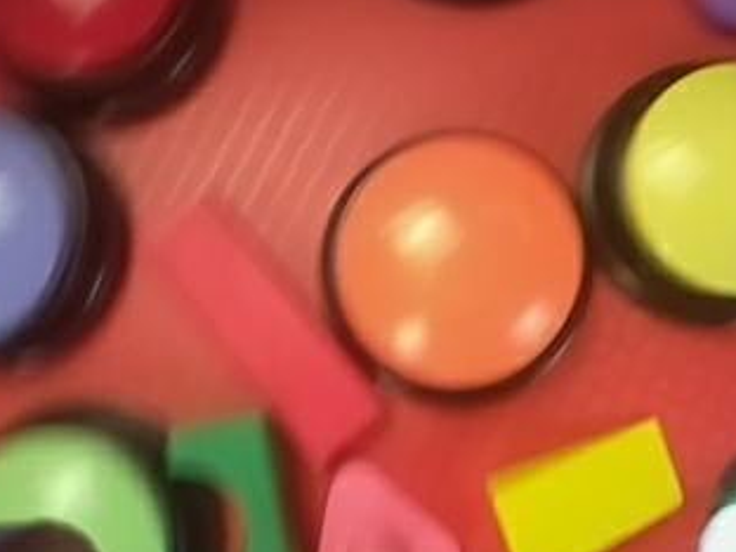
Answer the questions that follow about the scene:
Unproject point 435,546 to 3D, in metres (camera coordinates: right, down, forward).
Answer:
(0.021, 0.086, 0.245)

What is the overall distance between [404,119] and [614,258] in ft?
0.282

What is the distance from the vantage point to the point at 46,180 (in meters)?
0.252

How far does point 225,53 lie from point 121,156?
0.051 m

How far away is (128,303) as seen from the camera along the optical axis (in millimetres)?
273

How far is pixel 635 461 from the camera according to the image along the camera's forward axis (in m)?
0.246

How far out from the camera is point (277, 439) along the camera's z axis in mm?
248

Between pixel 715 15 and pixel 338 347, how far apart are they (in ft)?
0.565

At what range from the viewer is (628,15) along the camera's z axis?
26.9cm

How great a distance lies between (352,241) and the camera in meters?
0.242

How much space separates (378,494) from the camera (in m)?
0.247

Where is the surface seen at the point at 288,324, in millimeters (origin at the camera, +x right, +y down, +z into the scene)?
(-26, 16, 257)

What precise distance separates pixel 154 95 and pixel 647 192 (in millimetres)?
168

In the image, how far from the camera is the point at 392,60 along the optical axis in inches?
10.77

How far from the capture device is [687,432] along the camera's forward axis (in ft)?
0.830

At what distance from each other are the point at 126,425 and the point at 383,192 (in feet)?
0.368

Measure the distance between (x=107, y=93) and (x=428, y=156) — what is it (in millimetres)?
112

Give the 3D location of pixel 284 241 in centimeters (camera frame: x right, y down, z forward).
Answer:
(-2.9, -1.2, 26.9)
